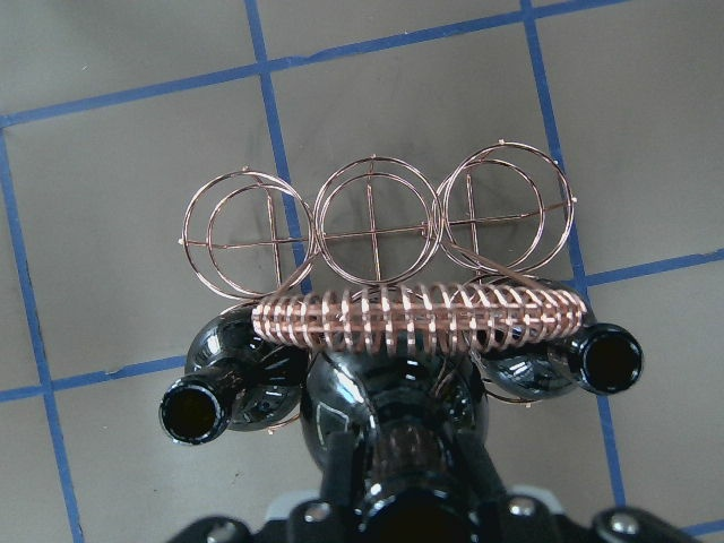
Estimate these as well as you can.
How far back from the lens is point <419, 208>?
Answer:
About 45.5 cm
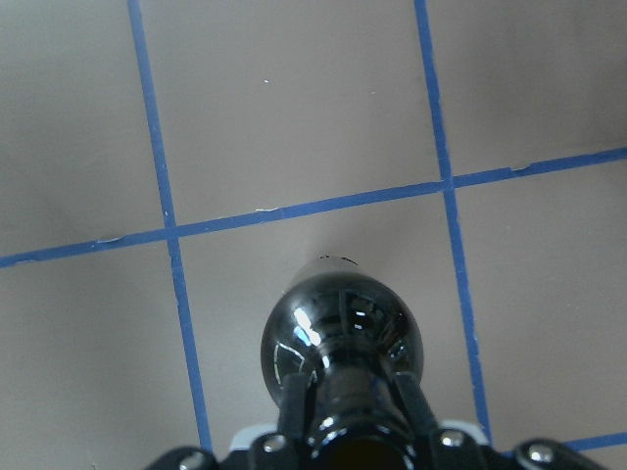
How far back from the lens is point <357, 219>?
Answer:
About 38.7 cm
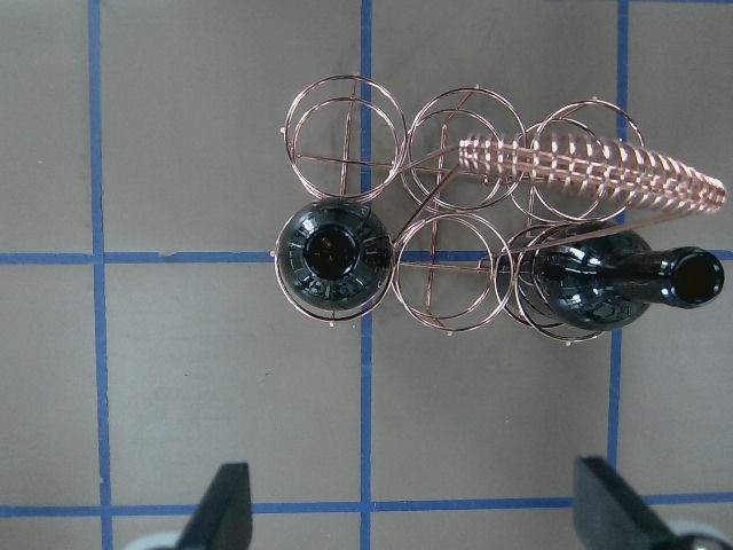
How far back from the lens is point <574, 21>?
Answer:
About 47.9 cm
